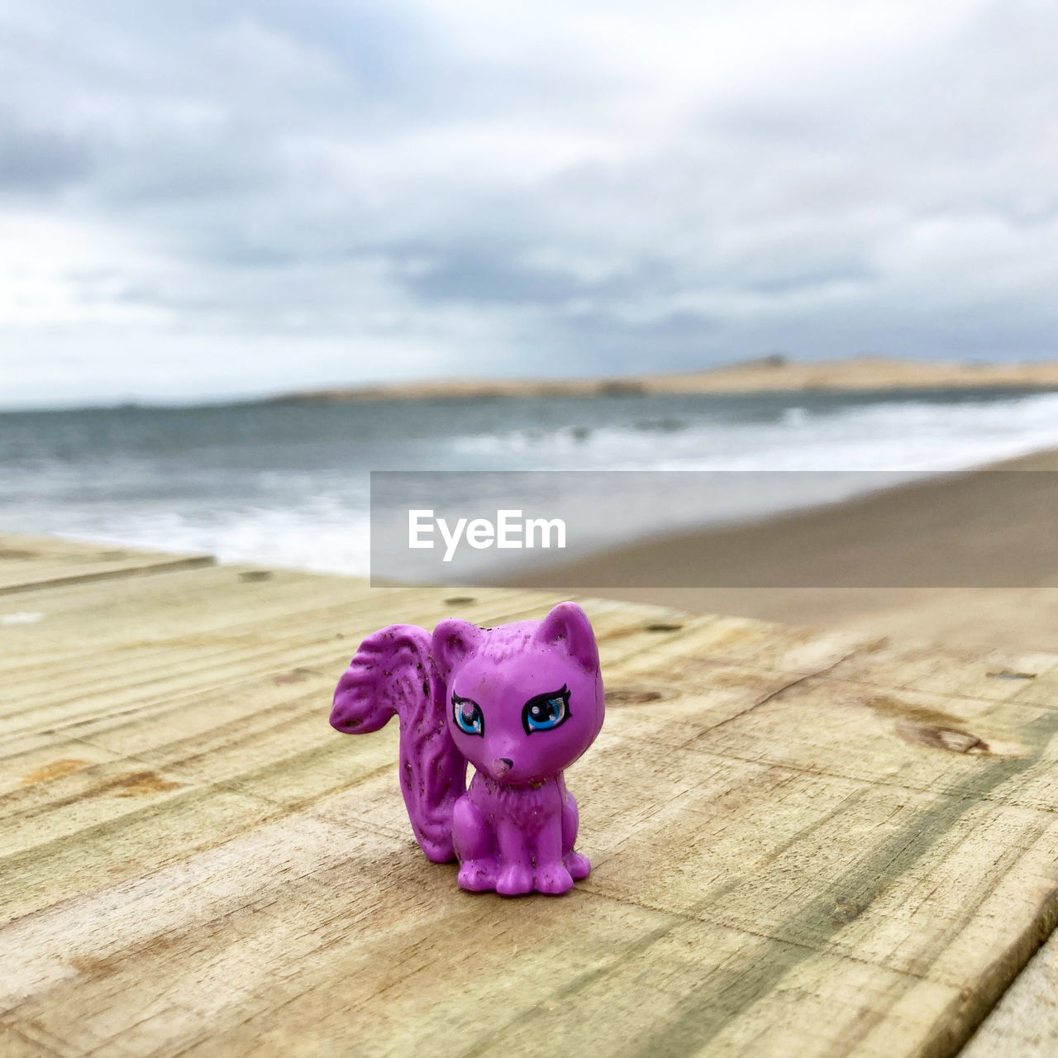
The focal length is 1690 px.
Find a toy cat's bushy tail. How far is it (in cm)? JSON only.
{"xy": [421, 726], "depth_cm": 23.1}
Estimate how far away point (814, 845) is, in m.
0.226
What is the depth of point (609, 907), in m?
0.211
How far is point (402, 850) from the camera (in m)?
0.230
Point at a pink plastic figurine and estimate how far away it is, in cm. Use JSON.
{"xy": [489, 729], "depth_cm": 22.0}
